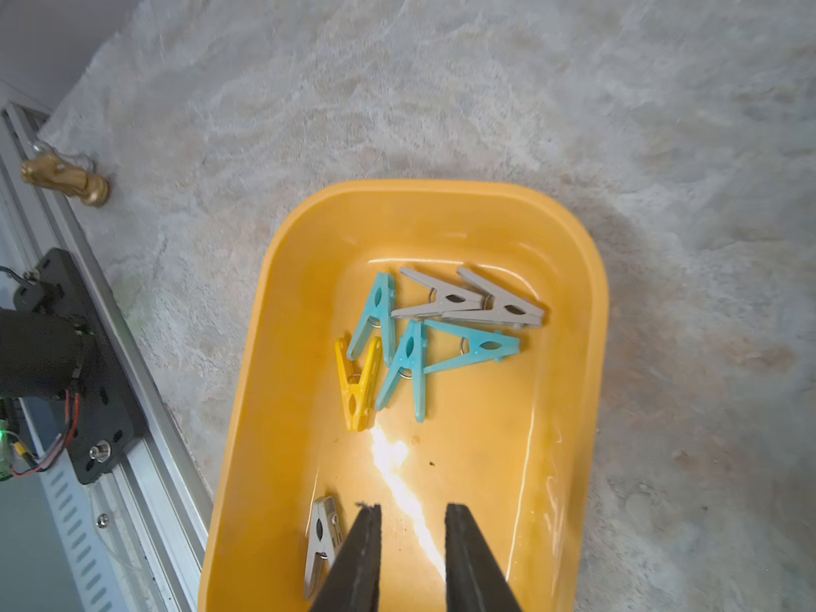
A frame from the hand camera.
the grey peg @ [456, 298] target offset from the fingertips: Right by 2.4 cm, up by 0.7 cm, forward by 12.9 cm.
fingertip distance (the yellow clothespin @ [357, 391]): 12.4 cm.
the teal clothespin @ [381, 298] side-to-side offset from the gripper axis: Left by 2.2 cm.
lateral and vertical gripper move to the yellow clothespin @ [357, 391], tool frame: Left by 3.6 cm, down by 4.3 cm.
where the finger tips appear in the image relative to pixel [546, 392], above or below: Below.
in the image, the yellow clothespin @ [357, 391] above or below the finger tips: Above.
